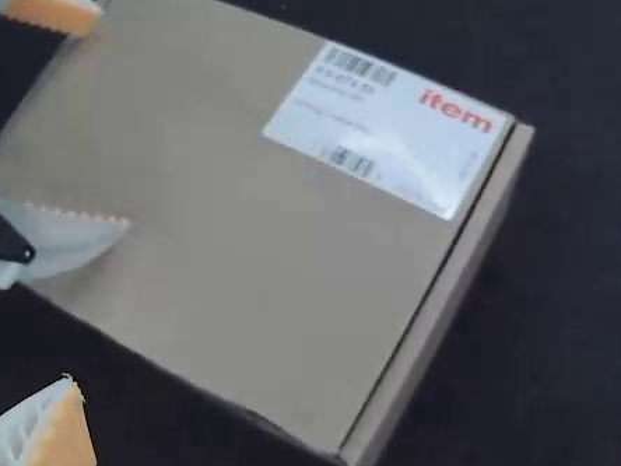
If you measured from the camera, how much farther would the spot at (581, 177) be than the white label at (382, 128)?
My estimate is 0.091 m.
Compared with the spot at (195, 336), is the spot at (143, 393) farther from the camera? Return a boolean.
true
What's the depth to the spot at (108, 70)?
About 0.269 m.
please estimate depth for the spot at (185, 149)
Depth: 0.251 m.
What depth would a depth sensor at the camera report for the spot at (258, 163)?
The depth is 0.245 m.
